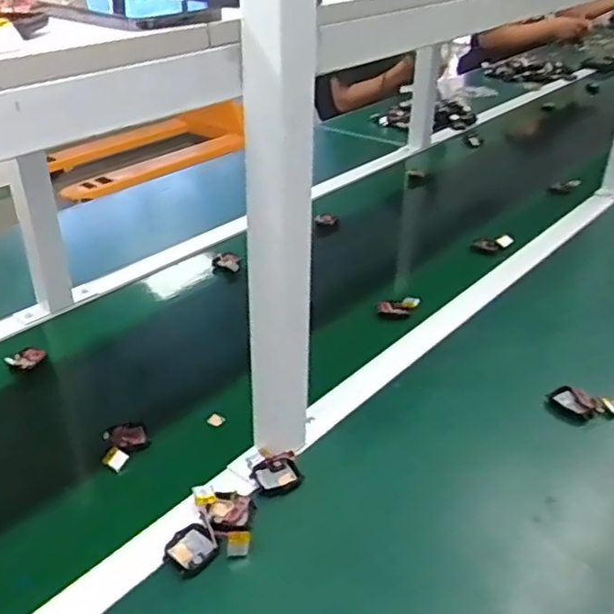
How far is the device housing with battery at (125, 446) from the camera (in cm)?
69.0
